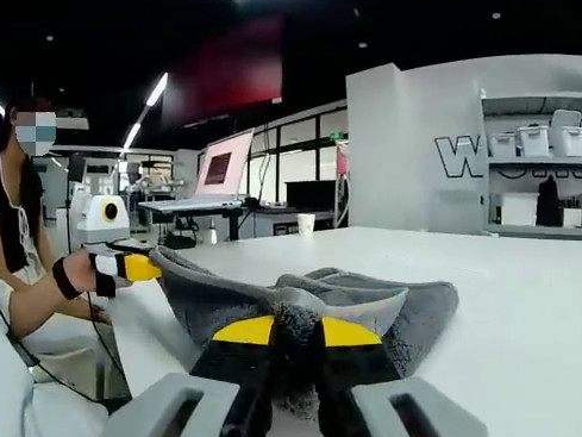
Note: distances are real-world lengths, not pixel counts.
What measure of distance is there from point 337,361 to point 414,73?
3.255 metres

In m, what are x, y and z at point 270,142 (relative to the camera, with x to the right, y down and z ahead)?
(-0.410, -1.540, 4.920)

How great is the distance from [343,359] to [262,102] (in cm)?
74.8

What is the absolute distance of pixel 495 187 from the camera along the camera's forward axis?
6.042 ft

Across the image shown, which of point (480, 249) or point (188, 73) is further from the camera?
point (188, 73)

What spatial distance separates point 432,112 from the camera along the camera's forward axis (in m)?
2.305

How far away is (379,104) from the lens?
8.711 feet

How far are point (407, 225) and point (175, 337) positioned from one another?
2.670m

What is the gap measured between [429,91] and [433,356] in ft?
9.876

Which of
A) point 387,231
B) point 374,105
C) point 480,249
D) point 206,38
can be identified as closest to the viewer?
point 480,249

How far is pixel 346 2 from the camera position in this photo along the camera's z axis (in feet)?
5.785

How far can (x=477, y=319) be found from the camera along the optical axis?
23.4 cm

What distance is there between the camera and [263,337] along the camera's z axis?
0.088 meters

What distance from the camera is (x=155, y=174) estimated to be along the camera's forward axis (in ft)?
16.103

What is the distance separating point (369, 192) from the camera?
9.187 feet

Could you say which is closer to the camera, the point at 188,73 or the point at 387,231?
the point at 188,73

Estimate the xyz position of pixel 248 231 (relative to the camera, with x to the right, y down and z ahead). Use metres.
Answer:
(-0.461, 0.144, 2.692)
